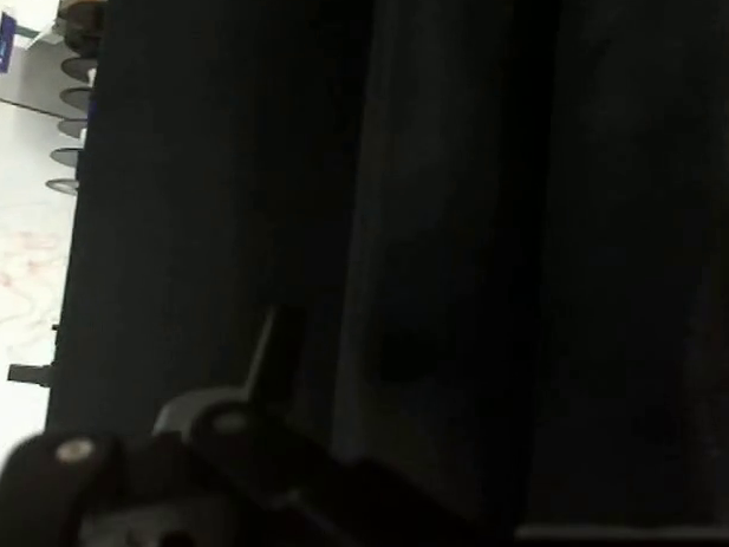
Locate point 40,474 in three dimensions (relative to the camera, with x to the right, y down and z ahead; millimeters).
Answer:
(-38, 23, 104)

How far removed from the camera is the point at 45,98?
216.8 centimetres

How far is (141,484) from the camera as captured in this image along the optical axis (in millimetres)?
112

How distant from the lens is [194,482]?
0.367ft

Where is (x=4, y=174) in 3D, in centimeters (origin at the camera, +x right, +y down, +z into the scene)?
(-87.1, -24.2, 210.9)

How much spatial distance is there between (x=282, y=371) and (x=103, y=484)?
3.6 centimetres

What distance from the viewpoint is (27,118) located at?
2163 millimetres

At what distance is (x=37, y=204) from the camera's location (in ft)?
7.094

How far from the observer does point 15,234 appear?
211.5 centimetres

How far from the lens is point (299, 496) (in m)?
0.093

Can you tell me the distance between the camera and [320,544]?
90 millimetres

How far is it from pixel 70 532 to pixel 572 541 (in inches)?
2.13

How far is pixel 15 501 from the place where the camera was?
0.326 ft

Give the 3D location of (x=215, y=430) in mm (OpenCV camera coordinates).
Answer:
(-19, 20, 114)
